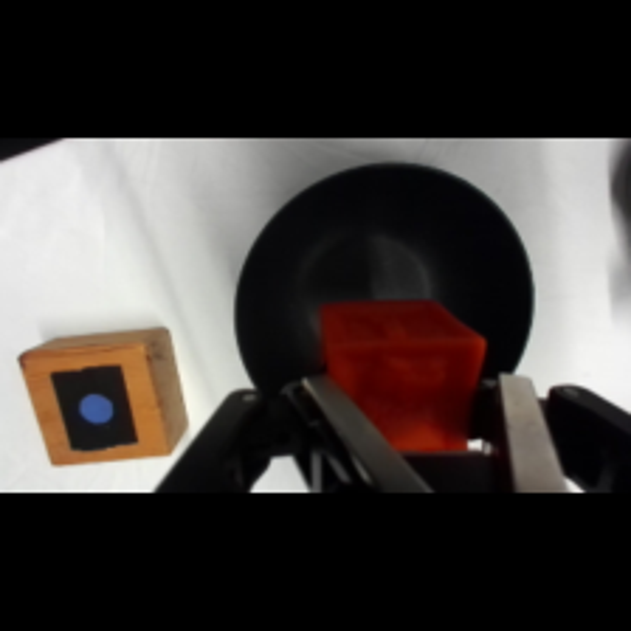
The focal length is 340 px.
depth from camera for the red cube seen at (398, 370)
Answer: 122 mm
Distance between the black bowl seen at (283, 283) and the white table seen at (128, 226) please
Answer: 120 mm
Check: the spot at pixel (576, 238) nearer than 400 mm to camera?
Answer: Yes
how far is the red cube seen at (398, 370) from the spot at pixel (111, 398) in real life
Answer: 212 mm
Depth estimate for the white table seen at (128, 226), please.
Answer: 247 mm
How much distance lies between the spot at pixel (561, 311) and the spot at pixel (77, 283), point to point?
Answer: 374 mm
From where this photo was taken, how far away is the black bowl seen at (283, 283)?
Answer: 243 mm
